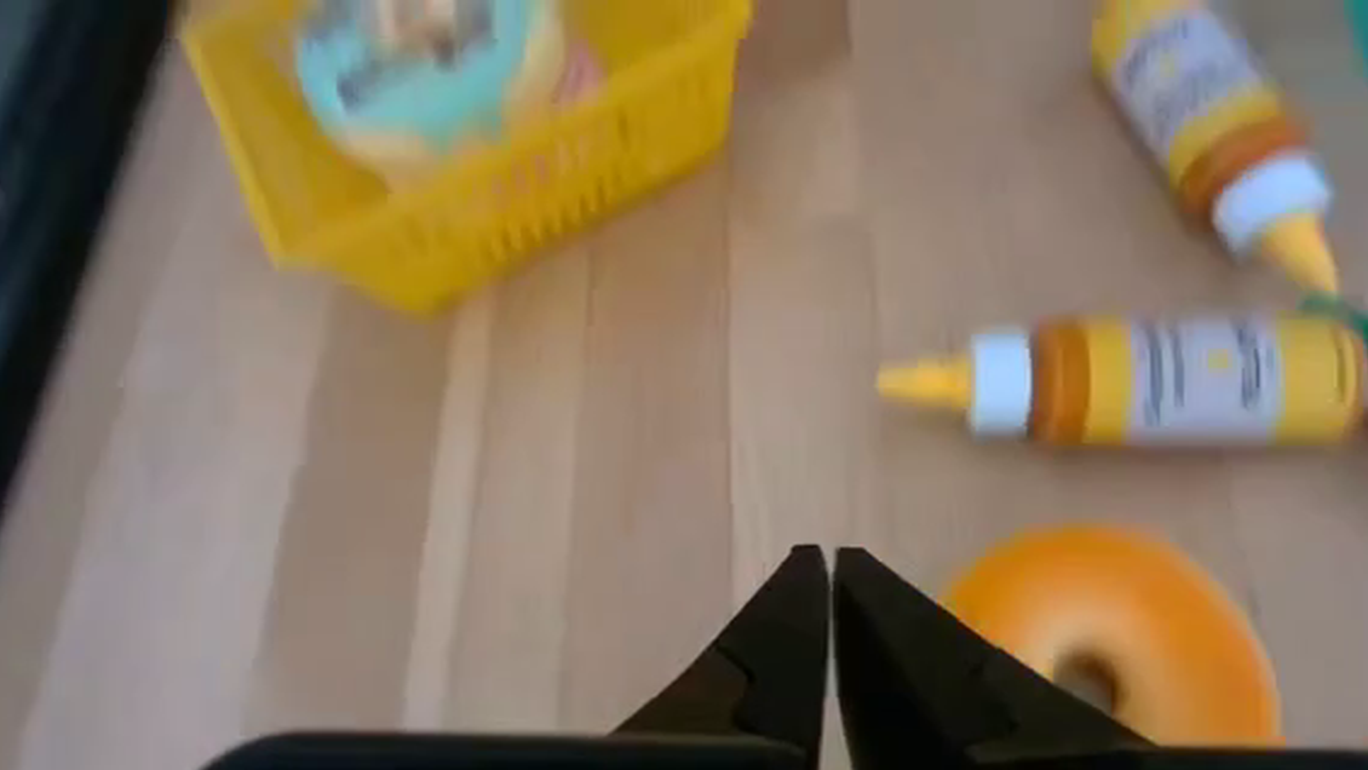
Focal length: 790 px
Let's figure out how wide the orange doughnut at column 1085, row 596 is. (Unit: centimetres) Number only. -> 3.9
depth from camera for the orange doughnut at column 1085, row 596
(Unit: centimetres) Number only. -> 20.3
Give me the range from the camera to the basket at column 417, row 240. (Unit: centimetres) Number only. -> 23.1
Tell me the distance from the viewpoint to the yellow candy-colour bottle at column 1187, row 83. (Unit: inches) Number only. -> 9.2
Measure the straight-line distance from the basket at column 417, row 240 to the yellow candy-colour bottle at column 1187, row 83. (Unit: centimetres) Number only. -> 23.5
